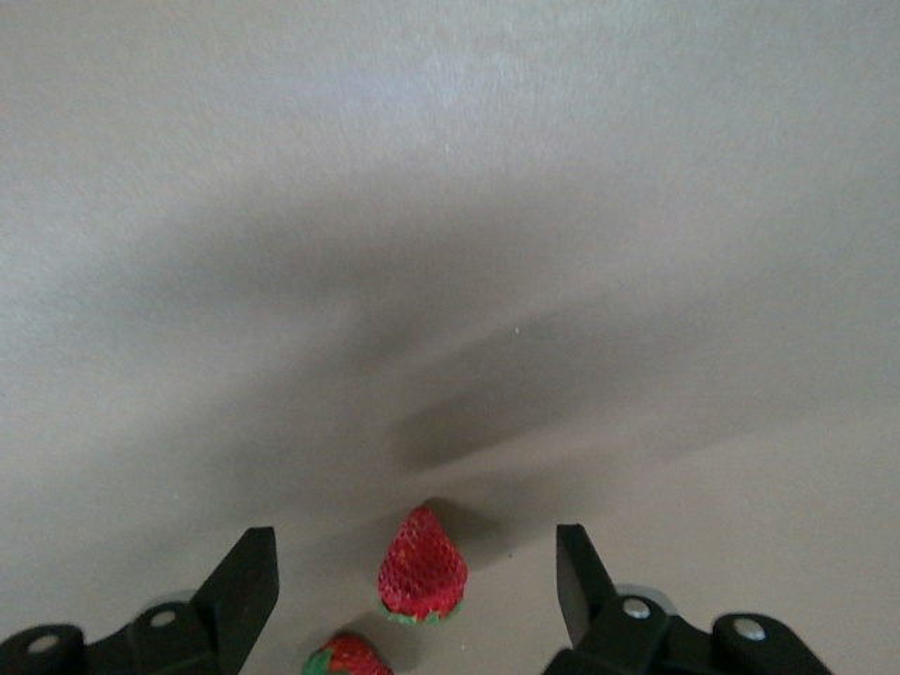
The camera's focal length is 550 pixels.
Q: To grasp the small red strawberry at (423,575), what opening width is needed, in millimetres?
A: 29 millimetres
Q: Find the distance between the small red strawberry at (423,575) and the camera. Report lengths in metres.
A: 0.184 metres
